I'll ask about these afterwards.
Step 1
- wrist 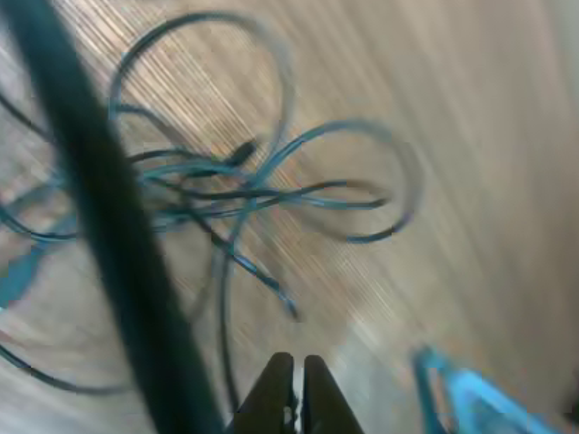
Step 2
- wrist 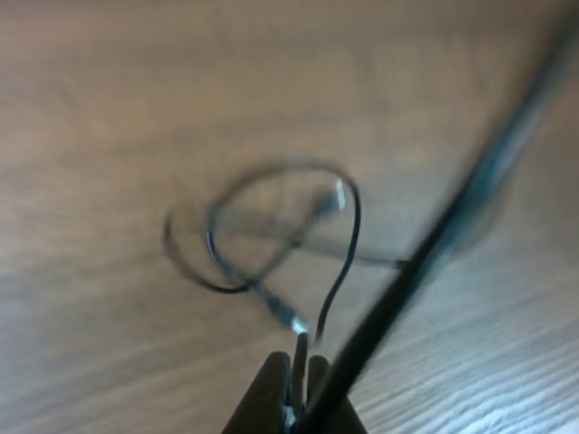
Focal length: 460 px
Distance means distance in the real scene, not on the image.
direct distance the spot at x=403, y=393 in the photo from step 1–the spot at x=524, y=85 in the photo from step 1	32.9 centimetres
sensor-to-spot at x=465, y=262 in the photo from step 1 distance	44.7 centimetres
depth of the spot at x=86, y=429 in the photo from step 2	24.9 centimetres
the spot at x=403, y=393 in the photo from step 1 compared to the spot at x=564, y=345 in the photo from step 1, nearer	The spot at x=403, y=393 in the photo from step 1
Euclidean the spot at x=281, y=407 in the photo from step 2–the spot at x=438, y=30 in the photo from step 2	36.9 centimetres
